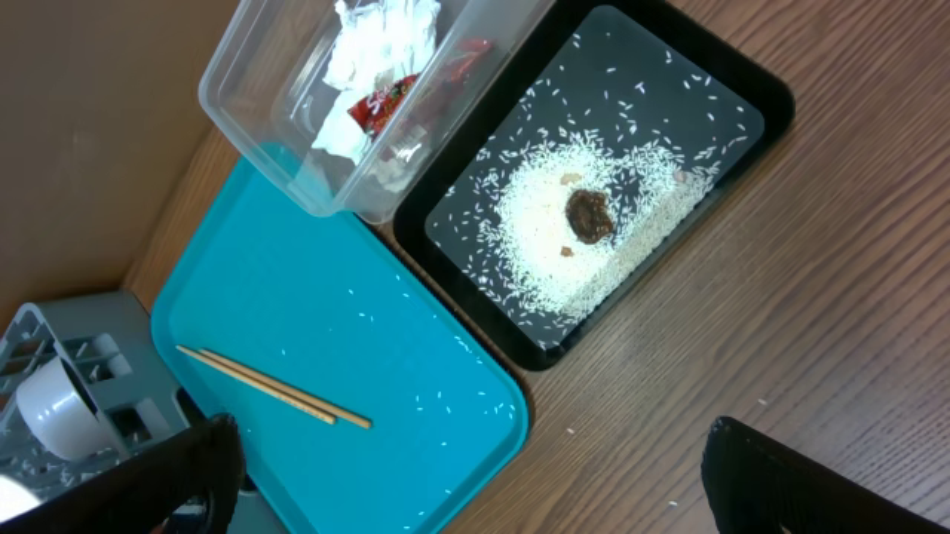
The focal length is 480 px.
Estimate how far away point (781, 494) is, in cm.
7.2
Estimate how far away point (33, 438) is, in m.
0.555
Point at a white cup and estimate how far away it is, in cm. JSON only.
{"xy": [54, 401], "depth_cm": 48.0}
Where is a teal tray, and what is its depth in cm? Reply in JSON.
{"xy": [291, 295], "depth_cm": 51.2}
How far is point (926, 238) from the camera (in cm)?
31.6
